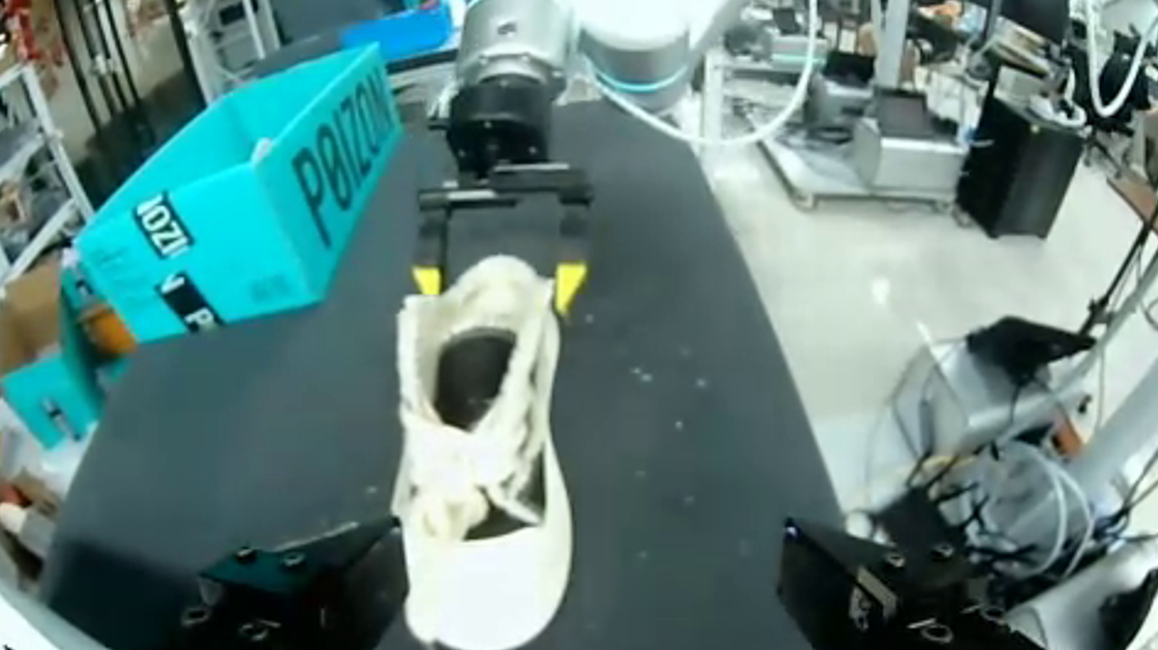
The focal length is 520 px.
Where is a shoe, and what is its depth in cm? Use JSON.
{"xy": [482, 457], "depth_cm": 23.3}
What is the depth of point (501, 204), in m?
0.39
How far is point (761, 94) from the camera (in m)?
2.56
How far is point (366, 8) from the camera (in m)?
1.37
